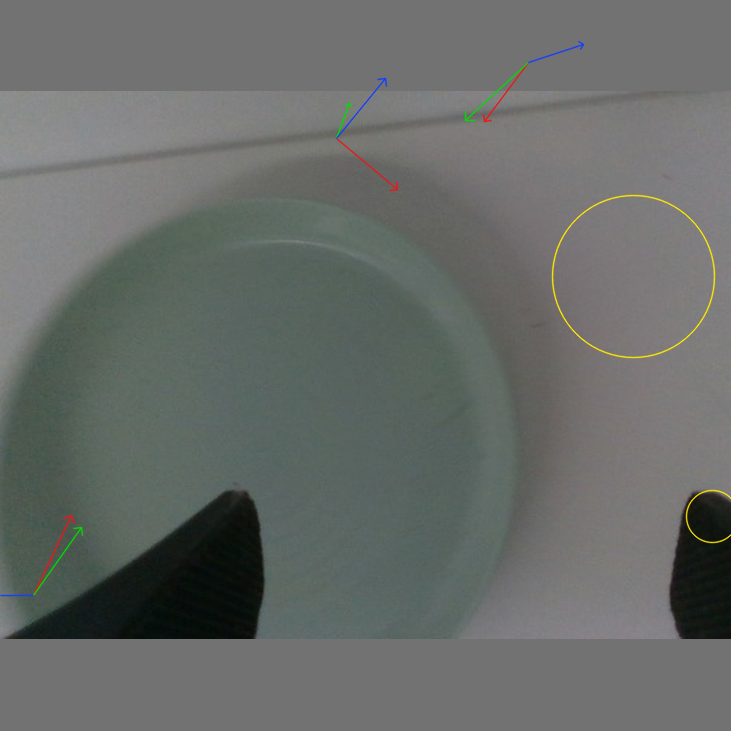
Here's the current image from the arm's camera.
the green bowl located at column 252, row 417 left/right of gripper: Left.
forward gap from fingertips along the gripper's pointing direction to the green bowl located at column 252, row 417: 13.7 cm.
